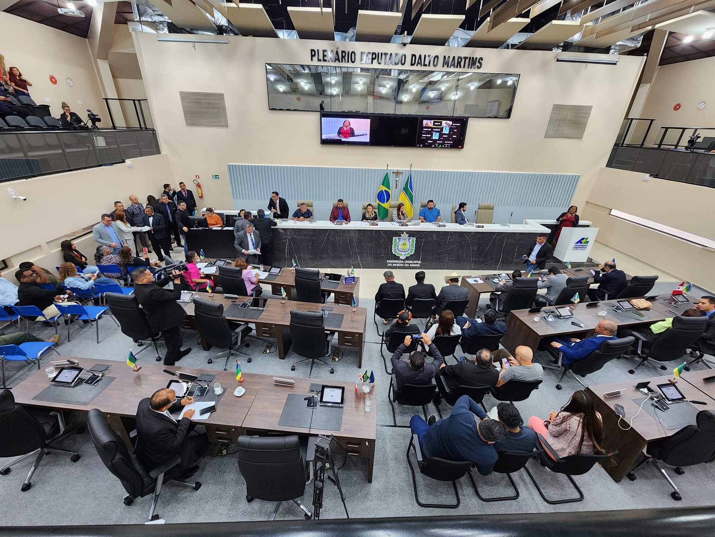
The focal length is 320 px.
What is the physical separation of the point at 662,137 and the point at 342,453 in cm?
1308

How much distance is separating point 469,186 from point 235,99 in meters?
7.85

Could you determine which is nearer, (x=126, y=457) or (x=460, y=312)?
(x=126, y=457)

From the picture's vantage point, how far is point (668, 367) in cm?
528

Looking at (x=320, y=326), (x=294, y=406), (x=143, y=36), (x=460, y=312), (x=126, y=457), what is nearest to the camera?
(x=126, y=457)

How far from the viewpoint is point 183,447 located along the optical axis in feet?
10.5

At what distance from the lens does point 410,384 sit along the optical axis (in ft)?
12.1

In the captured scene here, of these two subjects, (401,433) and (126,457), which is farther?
(401,433)

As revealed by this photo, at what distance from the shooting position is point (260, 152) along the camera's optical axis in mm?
10156

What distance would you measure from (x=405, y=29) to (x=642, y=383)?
9.98m

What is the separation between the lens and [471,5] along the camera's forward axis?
24.8 ft

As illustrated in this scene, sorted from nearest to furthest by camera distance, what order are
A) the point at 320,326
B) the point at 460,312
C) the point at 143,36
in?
the point at 320,326 → the point at 460,312 → the point at 143,36

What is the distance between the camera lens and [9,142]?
5.54m

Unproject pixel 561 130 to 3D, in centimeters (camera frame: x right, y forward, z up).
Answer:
(658, 1019, 445)

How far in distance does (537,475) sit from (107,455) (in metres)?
4.38

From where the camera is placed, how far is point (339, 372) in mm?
4918

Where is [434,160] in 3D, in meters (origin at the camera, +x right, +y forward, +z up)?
(2.52, 10.38, 3.55)

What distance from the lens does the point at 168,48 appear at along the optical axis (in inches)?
353

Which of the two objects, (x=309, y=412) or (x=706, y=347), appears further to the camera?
(x=706, y=347)

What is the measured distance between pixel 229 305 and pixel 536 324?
16.4 ft

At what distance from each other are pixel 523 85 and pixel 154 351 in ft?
38.4

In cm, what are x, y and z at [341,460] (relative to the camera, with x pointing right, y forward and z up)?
(-18, 367, -222)

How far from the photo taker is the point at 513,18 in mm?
7625
